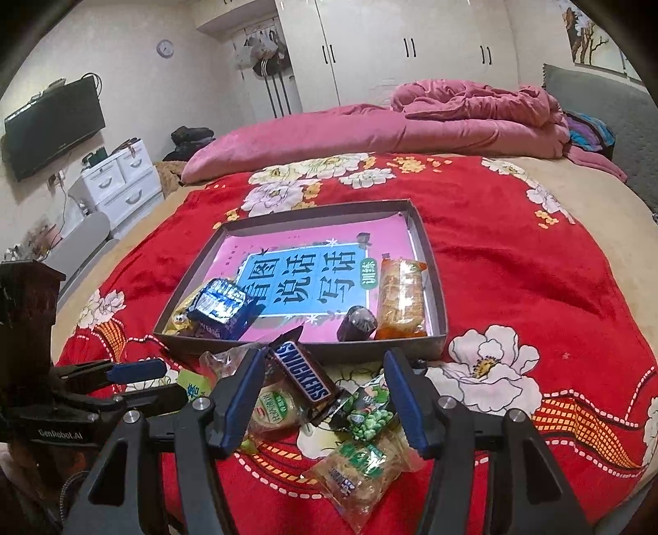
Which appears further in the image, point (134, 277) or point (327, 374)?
point (134, 277)

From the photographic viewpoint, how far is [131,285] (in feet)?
1.232

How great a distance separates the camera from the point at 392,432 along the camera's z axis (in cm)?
14.3

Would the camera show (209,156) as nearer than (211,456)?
No

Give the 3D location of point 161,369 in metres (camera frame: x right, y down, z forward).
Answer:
(-0.153, 0.075, 0.189)

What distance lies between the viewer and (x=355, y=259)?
0.306m

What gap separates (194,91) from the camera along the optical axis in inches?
70.44

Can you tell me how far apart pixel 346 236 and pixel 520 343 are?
0.253 m

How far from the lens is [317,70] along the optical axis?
6.035 ft

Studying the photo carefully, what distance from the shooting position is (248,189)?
526 millimetres

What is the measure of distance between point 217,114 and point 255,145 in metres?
2.435

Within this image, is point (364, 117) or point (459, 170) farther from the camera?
point (364, 117)

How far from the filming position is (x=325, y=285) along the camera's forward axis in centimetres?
28.2

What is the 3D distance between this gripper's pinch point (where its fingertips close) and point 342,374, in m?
0.086

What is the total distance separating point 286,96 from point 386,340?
3504mm

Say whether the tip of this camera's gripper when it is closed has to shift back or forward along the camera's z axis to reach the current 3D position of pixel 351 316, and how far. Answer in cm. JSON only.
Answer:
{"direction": "forward", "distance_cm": 7.0}

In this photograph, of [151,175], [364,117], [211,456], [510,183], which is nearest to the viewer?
[211,456]

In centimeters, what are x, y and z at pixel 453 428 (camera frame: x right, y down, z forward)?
(3.9, 4.3, 6.2)

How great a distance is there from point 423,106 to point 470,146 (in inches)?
7.43

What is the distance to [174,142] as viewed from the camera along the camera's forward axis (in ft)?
5.672

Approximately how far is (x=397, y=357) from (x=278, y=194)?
449 mm

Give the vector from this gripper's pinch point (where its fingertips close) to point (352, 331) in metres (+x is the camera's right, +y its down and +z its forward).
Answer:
(0.020, -0.002, 0.071)

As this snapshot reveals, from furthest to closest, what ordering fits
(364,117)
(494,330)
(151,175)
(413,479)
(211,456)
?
1. (151,175)
2. (364,117)
3. (494,330)
4. (413,479)
5. (211,456)

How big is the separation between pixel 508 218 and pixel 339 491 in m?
0.387

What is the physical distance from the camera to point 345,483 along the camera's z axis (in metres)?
0.118

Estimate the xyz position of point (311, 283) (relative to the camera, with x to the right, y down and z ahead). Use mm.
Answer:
(-17, -5, 289)

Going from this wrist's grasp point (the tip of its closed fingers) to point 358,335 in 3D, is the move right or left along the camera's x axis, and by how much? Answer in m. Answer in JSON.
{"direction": "right", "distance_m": 0.025}
